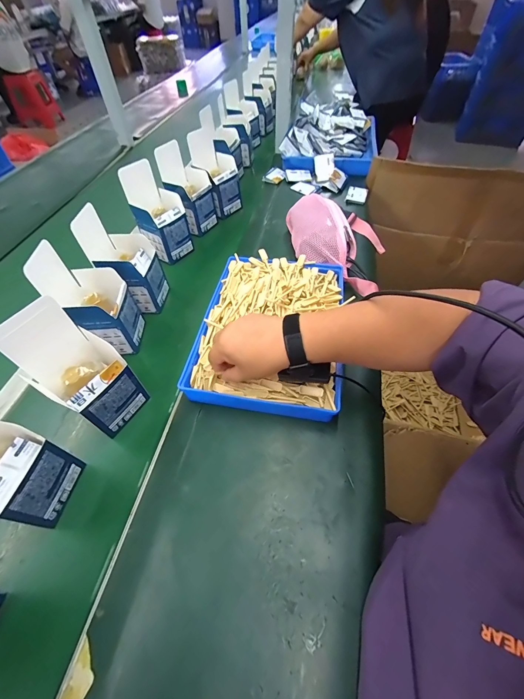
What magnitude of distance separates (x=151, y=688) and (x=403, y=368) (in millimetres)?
425

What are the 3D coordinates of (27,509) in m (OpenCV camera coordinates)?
(-0.258, 0.176, 0.322)

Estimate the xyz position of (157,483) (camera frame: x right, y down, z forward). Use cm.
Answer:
(-13.5, 17.4, 38.0)

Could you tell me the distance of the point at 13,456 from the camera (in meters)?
0.327

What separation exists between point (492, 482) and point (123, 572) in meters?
0.380

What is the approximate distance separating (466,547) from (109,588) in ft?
1.165

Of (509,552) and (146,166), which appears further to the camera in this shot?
(146,166)

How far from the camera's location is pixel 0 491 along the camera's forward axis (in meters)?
0.314

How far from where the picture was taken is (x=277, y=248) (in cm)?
69.5

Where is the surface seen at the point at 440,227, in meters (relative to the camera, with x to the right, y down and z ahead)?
(0.552, -0.375, 0.904)

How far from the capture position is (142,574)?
32.9 cm

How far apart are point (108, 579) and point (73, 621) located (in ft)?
0.687

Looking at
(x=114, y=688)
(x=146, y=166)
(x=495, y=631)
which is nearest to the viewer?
(x=495, y=631)

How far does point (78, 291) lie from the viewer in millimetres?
501

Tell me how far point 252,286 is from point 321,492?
349 millimetres

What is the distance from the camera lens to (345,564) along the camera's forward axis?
0.326 metres

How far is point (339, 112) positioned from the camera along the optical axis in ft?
3.489

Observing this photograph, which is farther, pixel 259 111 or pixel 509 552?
pixel 259 111

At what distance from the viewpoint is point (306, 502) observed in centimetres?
36.7

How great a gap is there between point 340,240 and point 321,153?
0.458 metres

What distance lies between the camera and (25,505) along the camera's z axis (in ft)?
1.045

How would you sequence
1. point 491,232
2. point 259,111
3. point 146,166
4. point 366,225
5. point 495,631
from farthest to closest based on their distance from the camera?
point 259,111 → point 491,232 → point 366,225 → point 146,166 → point 495,631

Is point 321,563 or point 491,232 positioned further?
point 491,232
